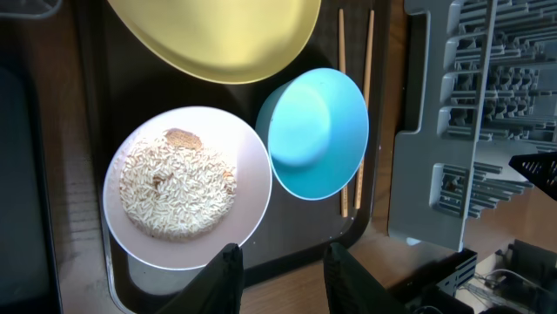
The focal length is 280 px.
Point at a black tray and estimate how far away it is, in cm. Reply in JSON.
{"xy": [136, 87], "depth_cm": 21.0}
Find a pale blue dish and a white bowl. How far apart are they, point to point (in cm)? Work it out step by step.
Pale blue dish: pixel (312, 126), depth ≈ 30.5 cm
White bowl: pixel (224, 133), depth ≈ 23.8 cm
Offset across the image ≈ 8.2 cm
Depth offset = 30.5 - 23.8 = 6.7 cm
Straight-line distance = sqrt(offset across the image^2 + depth offset^2) = sqrt(8.2^2 + 6.7^2) = 10.6 cm
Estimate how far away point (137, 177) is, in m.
0.211
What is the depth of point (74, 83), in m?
0.190
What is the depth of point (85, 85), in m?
0.193
